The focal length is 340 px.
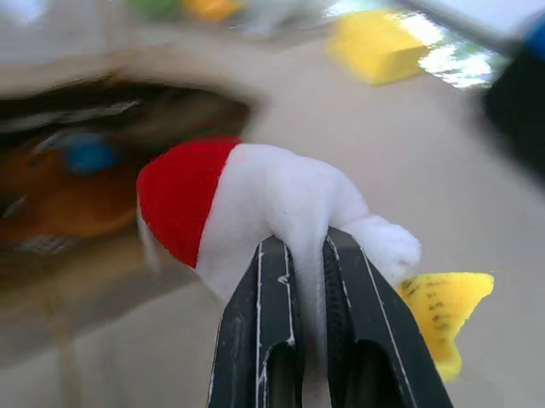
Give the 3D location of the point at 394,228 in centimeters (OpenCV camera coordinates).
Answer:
(3.8, 0.7, 10.2)

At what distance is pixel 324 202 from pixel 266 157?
0.028 m

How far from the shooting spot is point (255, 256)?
75mm

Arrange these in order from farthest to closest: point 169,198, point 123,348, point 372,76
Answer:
point 372,76, point 123,348, point 169,198

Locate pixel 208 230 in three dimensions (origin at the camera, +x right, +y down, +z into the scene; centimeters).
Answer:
(-2.0, 0.9, 10.9)

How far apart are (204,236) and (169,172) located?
0.027m

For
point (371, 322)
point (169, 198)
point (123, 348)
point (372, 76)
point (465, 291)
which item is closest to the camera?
point (371, 322)

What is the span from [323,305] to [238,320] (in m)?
0.020

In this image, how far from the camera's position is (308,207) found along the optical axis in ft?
0.285

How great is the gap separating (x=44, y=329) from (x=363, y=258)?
20.0 cm

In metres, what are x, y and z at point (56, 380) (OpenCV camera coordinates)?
(-0.114, 0.094, 0.178)

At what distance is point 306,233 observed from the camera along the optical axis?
82 mm

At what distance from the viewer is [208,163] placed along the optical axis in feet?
0.367

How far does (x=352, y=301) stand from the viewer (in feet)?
0.208

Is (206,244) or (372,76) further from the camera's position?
(372,76)

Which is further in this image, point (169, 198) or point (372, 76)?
point (372, 76)

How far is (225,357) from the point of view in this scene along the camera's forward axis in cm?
5.8

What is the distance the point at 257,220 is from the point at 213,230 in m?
0.018

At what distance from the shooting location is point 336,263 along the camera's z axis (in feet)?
0.235

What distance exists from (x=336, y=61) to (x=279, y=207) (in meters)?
0.385

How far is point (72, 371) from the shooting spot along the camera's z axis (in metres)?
0.181

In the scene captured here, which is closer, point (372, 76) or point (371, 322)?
point (371, 322)

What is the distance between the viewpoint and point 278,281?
68mm
